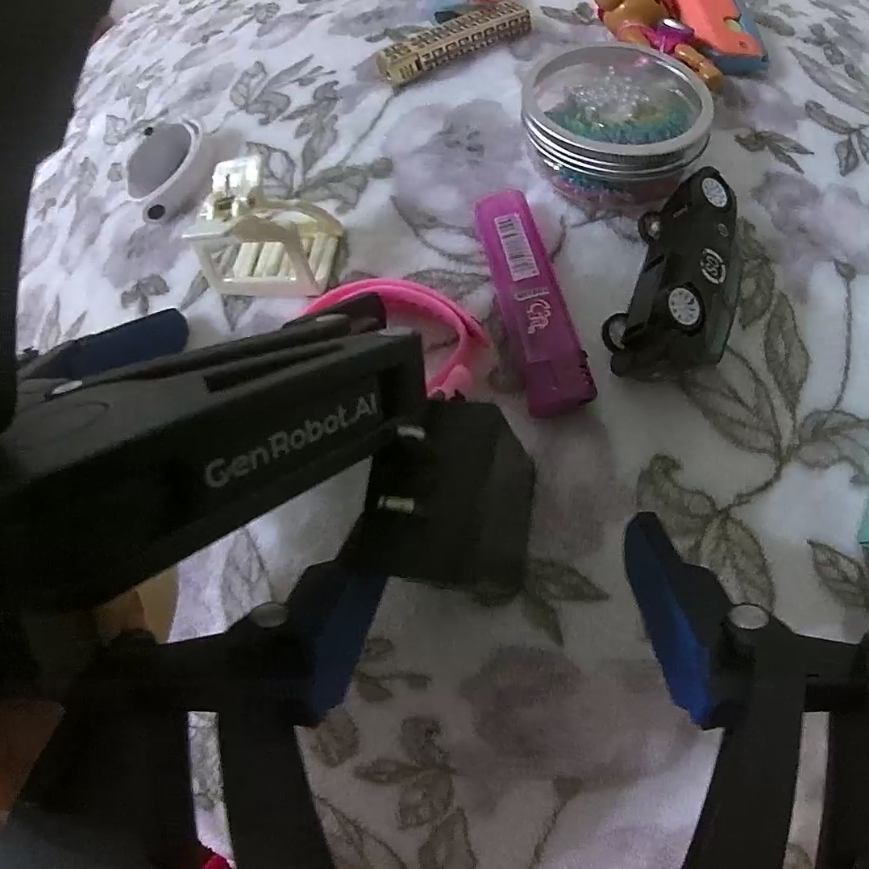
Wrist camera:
[request] Would swinging the camera left bring the black toy car closer to the middle of the image?
[reply] no
[request] If something is placed just right of the purple lighter in the picture, is it on the side of the purple lighter that faces the black toy car?
[reply] yes
